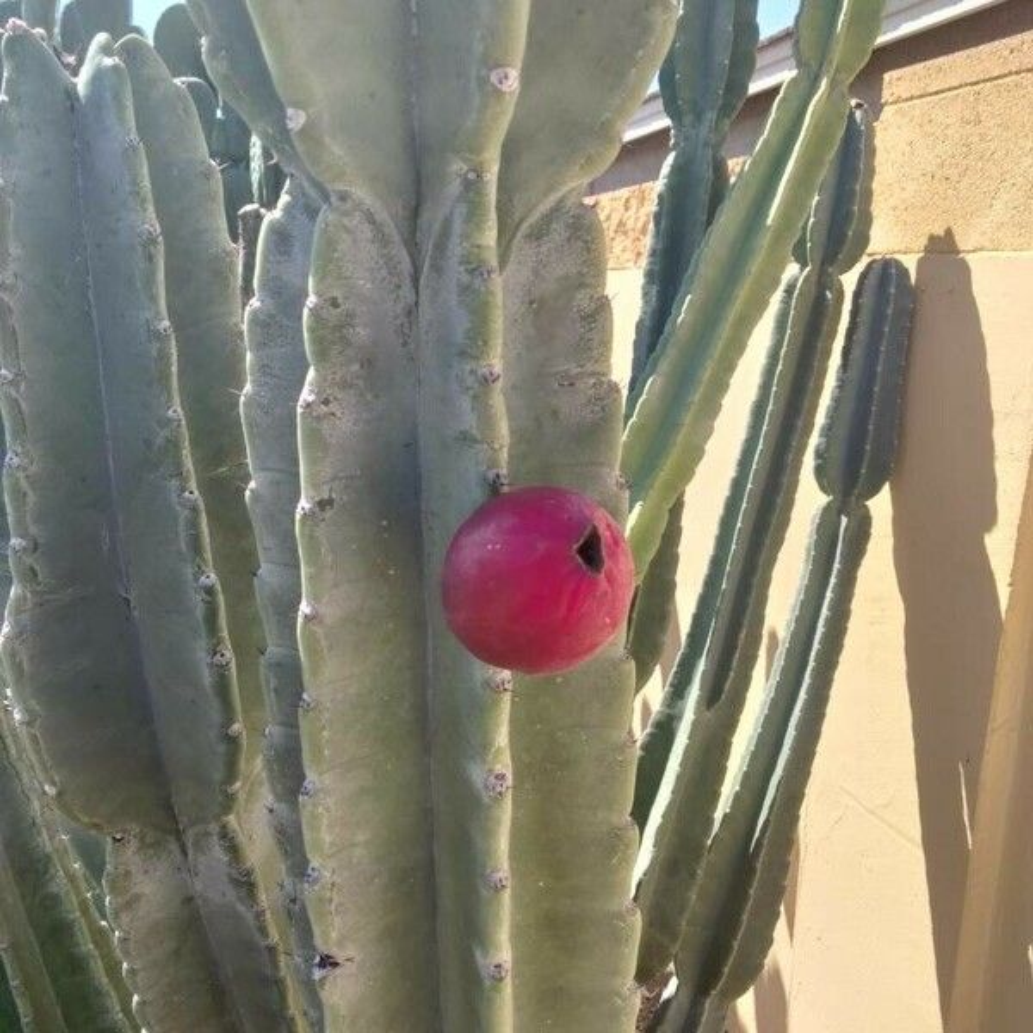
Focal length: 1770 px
Work out which of the ribbed cactus column at pixel (212, 408) and the pink fruit at pixel (538, 581) is closer to the camera.
Answer:
The pink fruit.
Any idea how far the pink fruit at pixel (538, 581) is from the ribbed cactus column at pixel (212, 408) in cm?
Answer:
30.5 cm.
Find the distance between the cactus arm at pixel (467, 482) and the camera. [cm]
Answer:
60.9 cm.
Of pixel (439, 775) and pixel (913, 612), which has the smaller depth?
Answer:
Pixel (439, 775).
is the camera less than 150 cm away from pixel (353, 319)
Return a boolean.
Answer:
True
